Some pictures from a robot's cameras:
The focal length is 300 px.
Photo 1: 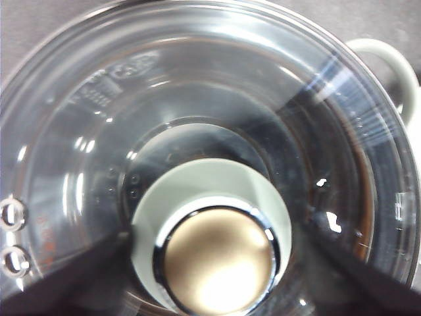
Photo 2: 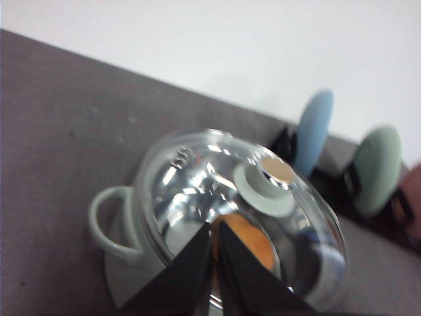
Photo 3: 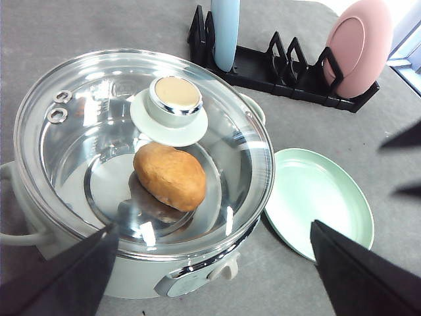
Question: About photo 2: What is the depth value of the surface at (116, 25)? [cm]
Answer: 65.6 cm

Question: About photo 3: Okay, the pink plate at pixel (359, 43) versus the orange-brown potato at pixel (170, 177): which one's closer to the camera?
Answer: The orange-brown potato

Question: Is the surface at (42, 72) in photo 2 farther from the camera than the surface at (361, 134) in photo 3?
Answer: No

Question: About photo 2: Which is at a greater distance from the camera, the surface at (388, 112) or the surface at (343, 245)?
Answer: The surface at (388, 112)

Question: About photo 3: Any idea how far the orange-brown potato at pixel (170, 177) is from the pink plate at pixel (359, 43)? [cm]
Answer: 48.6 cm

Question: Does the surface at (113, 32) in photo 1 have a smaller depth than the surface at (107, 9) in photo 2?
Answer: Yes

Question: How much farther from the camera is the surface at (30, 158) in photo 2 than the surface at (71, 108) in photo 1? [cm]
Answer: 25.2 cm

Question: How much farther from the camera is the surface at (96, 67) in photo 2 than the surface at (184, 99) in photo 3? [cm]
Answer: 43.2 cm

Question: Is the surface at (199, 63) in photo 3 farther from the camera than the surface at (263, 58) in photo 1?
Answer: Yes

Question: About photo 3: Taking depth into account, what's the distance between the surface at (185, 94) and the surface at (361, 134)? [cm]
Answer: 54.0 cm

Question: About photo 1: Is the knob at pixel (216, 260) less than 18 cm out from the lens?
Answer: Yes

